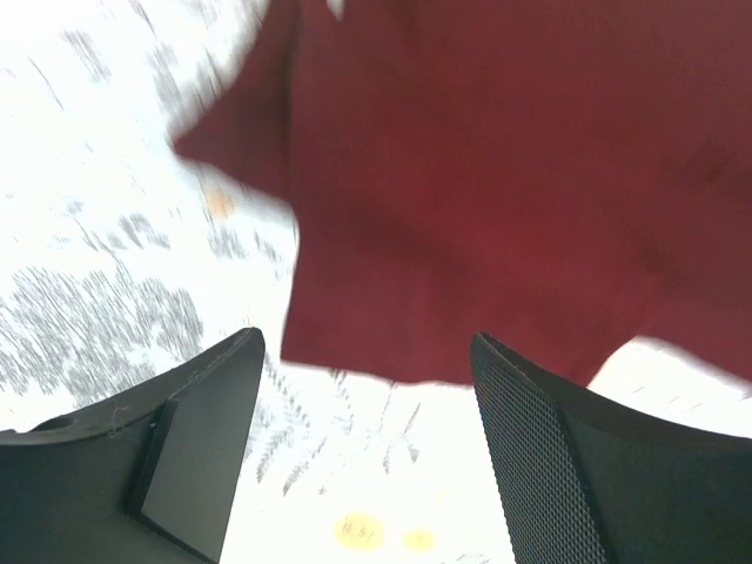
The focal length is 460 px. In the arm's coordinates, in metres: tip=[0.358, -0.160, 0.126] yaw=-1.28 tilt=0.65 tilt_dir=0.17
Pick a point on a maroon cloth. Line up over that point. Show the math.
Maroon cloth: pixel (523, 170)
Where the gripper would land: (347, 275)
Error right in the image ≈ 0.091 m
Error up in the image ≈ 0.055 m
Image right, in the arm's axes = (cos(yaw), sin(yaw)) = (cos(-1.28), sin(-1.28)) = (0.287, -0.958)
Image up, in the arm's axes = (-sin(yaw), cos(yaw)) = (0.958, 0.287)
Move = error right × image right + error up × image up = 0.091 × (0.287, -0.958) + 0.055 × (0.958, 0.287) = (0.079, -0.071) m
Target = tip + move = (0.358, -0.160) + (0.079, -0.071) = (0.437, -0.231) m
Length of the move = √(0.079² + (-0.071)²) = 0.106 m
Lined up before moving (within 0.02 m)? 0.106 ≥ 0.02, so no
